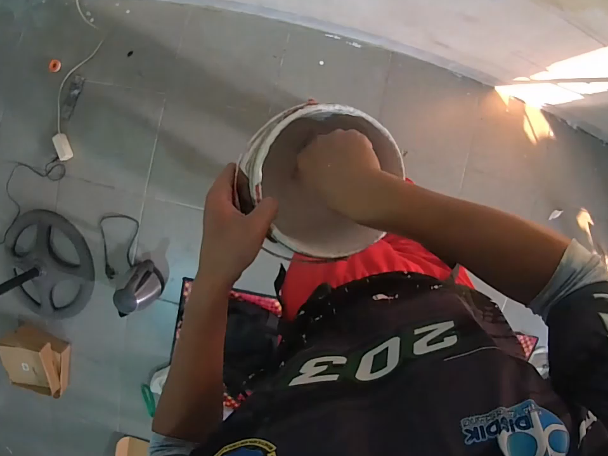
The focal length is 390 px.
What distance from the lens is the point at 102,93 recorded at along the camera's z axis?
1.27 m

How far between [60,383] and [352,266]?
1530mm

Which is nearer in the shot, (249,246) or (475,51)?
(249,246)

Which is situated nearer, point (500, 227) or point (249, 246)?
point (500, 227)

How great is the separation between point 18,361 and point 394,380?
1661 millimetres

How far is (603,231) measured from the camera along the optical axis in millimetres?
1545

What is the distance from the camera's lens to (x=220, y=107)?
4.365 feet

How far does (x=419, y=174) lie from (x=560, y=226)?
0.79 meters

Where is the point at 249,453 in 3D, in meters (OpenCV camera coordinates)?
(-0.033, 0.147, 0.221)

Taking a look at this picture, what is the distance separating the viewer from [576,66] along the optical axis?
91.7 centimetres

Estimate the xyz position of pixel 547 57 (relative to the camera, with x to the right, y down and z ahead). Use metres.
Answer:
(0.795, -0.527, 0.982)

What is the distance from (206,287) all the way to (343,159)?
19.3 centimetres

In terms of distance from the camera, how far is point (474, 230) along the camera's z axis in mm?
332

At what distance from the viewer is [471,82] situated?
1.41 metres

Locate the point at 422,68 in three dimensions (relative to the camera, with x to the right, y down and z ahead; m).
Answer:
(0.466, -0.602, 1.363)

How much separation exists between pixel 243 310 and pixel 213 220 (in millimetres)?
1081

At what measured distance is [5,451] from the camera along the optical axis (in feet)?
4.88

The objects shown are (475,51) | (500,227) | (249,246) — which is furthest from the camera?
(475,51)

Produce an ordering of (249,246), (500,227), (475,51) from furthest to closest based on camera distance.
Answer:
1. (475,51)
2. (249,246)
3. (500,227)

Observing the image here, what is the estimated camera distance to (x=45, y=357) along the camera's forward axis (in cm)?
126.5

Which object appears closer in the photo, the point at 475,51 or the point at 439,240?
the point at 439,240

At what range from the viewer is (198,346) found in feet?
1.29

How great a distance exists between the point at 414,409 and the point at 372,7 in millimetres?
1119
